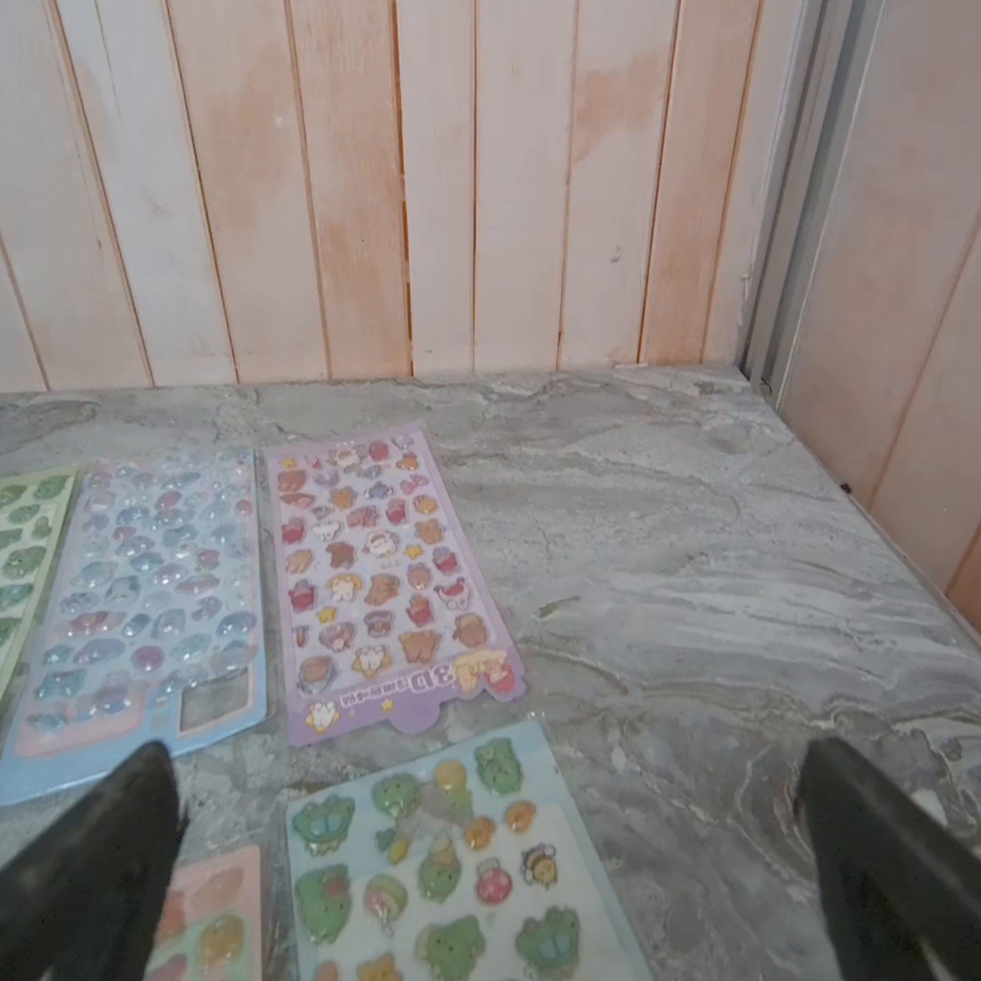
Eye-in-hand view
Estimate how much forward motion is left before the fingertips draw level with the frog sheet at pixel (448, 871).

6.2 cm.

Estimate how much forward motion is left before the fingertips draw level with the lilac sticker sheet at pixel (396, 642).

15.1 cm.

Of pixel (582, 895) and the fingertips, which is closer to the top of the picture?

The fingertips.

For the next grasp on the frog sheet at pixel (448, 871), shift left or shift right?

Left.

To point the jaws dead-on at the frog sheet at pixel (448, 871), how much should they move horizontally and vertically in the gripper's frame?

Left 1.7 cm, down 13.0 cm.

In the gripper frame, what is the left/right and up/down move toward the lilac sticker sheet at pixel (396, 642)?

Left 4.7 cm, down 12.5 cm.

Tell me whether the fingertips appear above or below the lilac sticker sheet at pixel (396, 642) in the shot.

Below.

